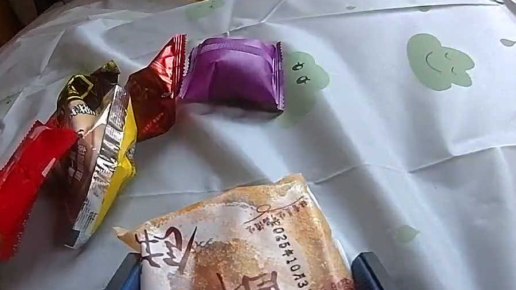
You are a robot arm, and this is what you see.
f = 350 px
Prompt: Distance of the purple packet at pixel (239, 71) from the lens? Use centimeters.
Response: About 19.2 centimeters.

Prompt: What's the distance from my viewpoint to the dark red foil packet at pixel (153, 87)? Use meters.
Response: Roughly 0.178 meters from the viewpoint.

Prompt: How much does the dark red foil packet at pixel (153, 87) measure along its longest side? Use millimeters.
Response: 52 millimeters.

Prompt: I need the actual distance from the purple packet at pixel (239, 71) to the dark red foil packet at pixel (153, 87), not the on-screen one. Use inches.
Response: Looks like 1.9 inches.

